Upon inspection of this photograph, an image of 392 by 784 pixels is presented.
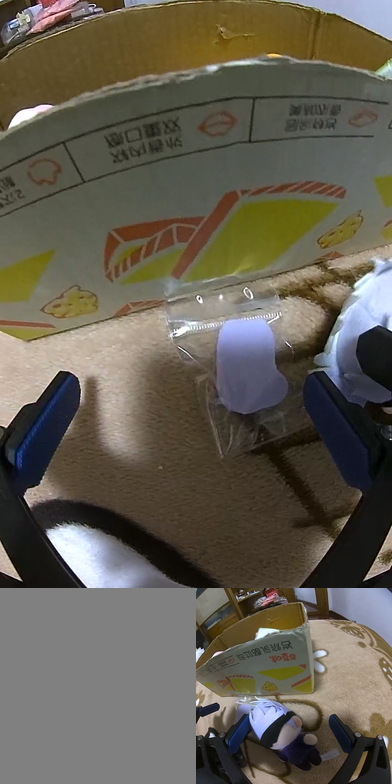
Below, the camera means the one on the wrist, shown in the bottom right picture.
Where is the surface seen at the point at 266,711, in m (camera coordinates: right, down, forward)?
(-0.030, 0.028, 0.096)

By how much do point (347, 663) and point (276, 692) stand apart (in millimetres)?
146

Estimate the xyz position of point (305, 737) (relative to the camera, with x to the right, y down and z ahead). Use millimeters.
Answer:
(13, 53, 86)

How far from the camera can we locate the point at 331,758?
0.092 meters

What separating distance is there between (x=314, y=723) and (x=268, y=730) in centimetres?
7.0

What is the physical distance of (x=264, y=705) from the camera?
100mm

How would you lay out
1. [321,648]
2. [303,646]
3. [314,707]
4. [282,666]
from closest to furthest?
[303,646], [282,666], [314,707], [321,648]

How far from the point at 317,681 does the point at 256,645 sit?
0.117 metres

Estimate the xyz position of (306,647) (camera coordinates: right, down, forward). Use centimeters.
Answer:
(1.0, -3.2, 7.3)

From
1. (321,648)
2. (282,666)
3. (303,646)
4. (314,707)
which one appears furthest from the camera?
(321,648)

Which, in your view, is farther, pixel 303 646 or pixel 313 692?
pixel 313 692

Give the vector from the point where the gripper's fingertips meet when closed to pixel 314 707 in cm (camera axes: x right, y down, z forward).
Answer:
(3.6, -0.8, 0.7)

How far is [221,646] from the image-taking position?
7.55 inches

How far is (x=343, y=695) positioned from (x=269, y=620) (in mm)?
208

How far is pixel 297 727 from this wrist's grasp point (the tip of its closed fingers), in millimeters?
39

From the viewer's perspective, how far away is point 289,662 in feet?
0.293

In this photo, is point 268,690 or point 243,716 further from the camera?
point 268,690

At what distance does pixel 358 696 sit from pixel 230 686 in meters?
0.220

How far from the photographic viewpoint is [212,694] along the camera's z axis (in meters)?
0.203

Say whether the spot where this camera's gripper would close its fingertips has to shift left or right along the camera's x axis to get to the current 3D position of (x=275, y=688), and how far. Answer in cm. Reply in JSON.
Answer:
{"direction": "left", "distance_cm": 2.3}

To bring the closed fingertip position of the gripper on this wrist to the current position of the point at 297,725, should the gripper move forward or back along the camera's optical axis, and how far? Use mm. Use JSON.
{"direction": "back", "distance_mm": 38}

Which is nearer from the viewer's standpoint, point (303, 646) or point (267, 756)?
point (303, 646)

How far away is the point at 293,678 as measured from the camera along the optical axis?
11.3 cm

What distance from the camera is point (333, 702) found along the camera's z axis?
0.132 m

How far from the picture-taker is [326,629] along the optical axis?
0.240 meters

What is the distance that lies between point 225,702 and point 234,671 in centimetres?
13.1

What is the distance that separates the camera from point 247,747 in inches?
4.73
